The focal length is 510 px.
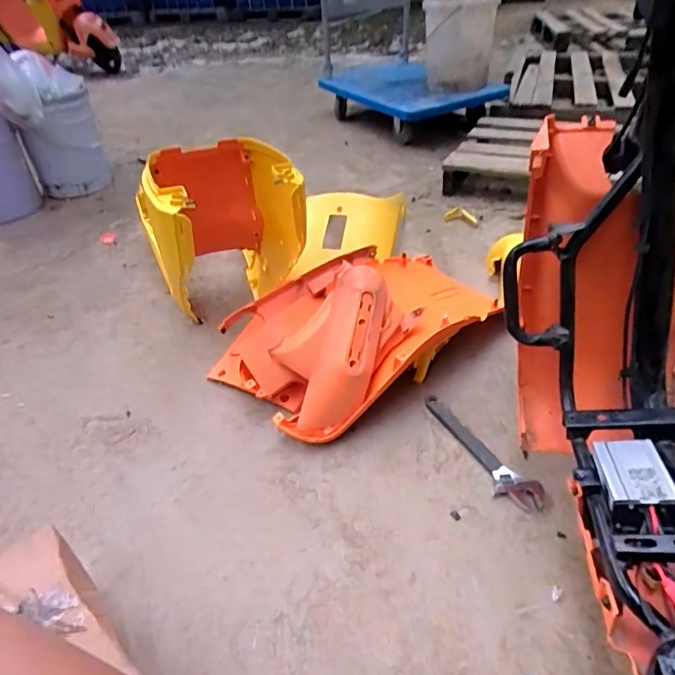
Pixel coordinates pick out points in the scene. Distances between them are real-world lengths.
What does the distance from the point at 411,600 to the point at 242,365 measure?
54.0 cm

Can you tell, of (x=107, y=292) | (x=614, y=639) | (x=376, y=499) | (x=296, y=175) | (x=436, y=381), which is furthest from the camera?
(x=107, y=292)

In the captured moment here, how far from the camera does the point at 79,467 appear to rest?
3.174ft

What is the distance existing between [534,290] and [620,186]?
0.704ft

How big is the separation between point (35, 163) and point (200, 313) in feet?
4.125

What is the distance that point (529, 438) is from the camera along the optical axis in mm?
807

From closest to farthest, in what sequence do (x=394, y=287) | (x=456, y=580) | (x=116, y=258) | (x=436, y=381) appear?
1. (x=456, y=580)
2. (x=436, y=381)
3. (x=394, y=287)
4. (x=116, y=258)

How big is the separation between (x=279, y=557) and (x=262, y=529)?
6.2cm

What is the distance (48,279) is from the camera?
5.357ft

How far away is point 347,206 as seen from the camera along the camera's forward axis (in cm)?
132.1

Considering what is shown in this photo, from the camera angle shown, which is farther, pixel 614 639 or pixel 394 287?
pixel 394 287

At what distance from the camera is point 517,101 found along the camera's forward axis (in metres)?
2.250

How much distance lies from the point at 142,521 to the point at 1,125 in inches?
68.17

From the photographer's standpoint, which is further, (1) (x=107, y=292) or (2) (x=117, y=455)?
(1) (x=107, y=292)

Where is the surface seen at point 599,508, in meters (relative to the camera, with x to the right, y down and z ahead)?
(0.297, 0.193, 0.577)

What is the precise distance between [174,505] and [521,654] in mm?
573

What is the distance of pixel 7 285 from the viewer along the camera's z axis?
1653 millimetres

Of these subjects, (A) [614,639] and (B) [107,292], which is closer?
(A) [614,639]

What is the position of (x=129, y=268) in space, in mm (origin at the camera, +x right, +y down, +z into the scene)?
(-643, -214, 1578)

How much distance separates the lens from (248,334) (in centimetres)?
106.7

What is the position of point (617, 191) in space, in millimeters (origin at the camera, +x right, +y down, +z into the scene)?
(327, -171, 596)

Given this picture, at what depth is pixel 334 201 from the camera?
1.321 m

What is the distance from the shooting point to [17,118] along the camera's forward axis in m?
1.927
